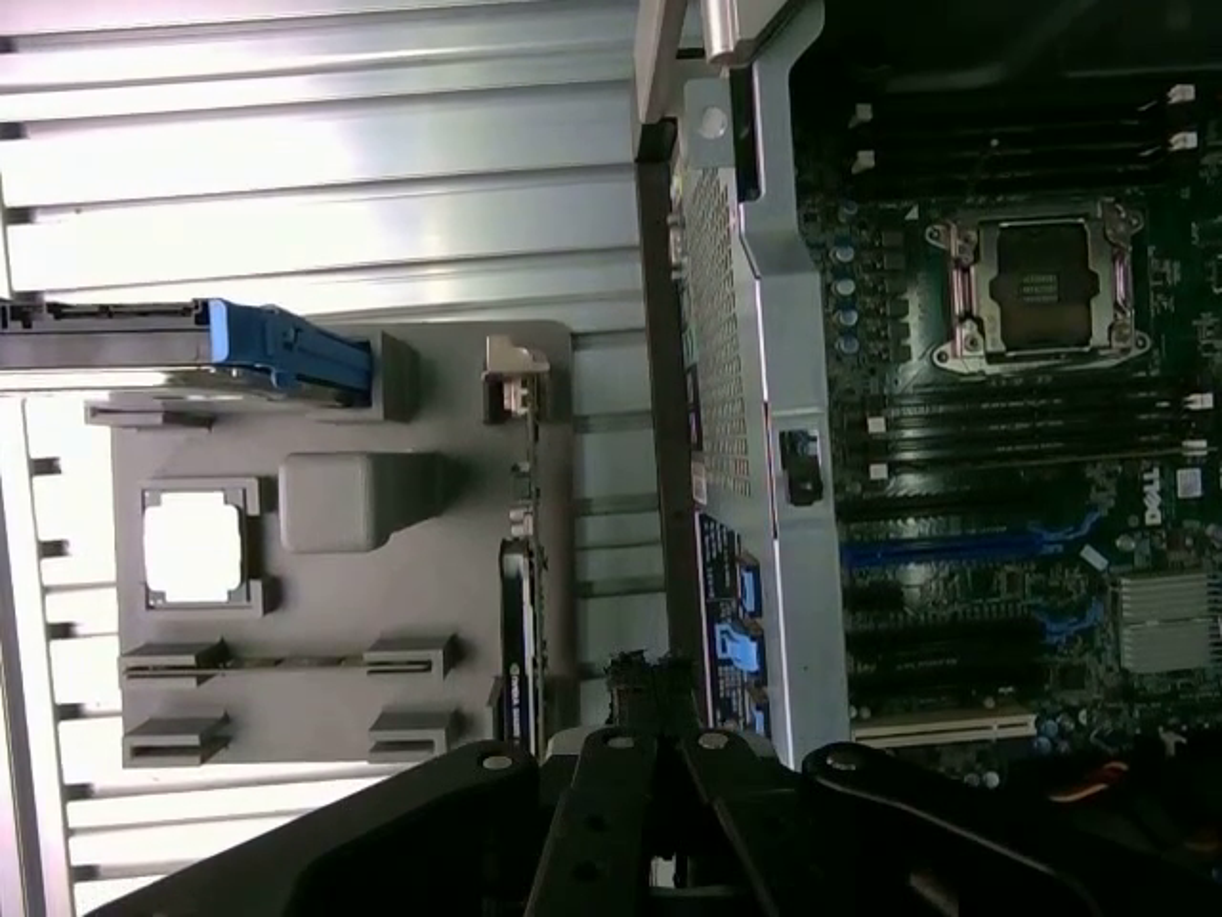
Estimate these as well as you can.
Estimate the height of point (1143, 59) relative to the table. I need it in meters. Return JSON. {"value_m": 0.031}
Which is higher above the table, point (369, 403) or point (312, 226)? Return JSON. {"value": "point (369, 403)"}
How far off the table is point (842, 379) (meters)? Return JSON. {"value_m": 0.016}
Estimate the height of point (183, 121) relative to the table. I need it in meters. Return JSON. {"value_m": 0.000}
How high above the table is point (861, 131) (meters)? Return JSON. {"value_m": 0.027}
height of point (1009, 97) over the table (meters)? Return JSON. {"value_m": 0.019}
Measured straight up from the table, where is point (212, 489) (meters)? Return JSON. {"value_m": 0.018}
